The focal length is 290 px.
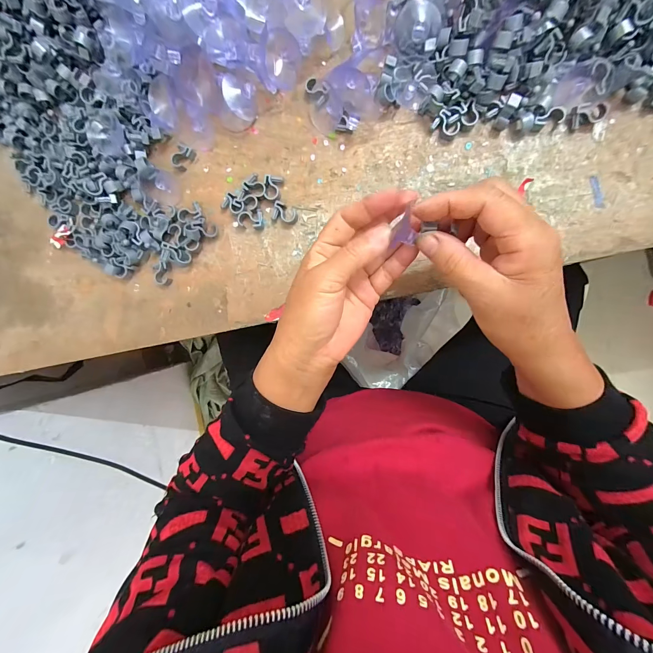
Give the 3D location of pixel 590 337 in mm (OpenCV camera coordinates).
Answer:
(937, 37, 1046)

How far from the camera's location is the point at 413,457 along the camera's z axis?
288 millimetres

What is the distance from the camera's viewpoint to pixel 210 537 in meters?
0.225

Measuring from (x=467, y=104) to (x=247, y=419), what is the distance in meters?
0.344

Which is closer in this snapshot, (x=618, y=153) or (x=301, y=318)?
(x=301, y=318)

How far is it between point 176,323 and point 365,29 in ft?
1.149

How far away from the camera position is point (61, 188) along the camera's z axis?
1.047ft

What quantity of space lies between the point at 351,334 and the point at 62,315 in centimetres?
34.1

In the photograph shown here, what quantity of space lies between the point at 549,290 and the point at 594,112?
22.8 cm

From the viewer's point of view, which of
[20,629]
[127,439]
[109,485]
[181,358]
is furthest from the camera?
[181,358]

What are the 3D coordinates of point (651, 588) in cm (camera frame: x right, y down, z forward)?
(18.9, 15.2, 17.1)

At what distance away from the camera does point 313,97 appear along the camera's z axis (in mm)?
289

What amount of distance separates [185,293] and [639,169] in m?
0.450

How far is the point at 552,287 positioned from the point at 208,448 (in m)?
0.284

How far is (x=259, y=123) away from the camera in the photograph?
305 mm

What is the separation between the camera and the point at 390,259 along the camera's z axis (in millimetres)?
232

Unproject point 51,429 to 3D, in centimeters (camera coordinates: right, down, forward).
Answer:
(-50.6, 19.0, 54.2)

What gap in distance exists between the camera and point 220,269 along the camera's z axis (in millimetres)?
315

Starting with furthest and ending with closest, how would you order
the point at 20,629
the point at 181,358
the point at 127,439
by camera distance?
the point at 181,358 → the point at 127,439 → the point at 20,629

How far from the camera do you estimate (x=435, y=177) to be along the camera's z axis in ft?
0.938

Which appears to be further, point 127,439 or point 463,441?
point 127,439

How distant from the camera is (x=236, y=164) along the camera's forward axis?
0.309m

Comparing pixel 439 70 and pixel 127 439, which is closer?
pixel 439 70
